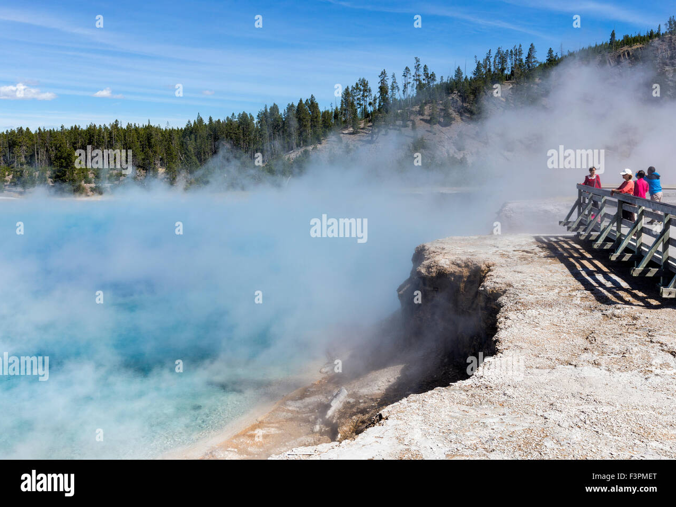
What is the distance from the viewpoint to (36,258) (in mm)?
29046

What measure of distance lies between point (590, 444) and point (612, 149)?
188 ft

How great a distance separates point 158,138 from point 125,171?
1104 centimetres

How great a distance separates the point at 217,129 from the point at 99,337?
6218 centimetres

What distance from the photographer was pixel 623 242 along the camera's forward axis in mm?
8437

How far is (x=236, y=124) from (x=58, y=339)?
60.9 metres

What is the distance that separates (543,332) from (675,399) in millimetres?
1882

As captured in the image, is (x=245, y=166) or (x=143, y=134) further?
(x=143, y=134)

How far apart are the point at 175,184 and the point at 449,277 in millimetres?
54965

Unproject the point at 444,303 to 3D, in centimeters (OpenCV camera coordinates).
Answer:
(228, 106, 1020)

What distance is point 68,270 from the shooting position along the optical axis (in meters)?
26.4

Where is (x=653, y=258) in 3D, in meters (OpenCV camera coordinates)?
(5.09, 0.07, 7.66)

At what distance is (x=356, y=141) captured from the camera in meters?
65.9

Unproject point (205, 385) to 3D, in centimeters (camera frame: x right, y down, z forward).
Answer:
(-342, 343, 1234)

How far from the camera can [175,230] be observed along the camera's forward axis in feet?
120

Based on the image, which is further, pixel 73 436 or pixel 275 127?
pixel 275 127

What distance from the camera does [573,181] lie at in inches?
1655

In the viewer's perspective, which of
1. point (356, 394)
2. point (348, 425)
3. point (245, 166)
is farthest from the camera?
point (245, 166)

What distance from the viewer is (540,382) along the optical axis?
493 centimetres

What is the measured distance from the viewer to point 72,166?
2182 inches

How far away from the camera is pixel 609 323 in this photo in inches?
242
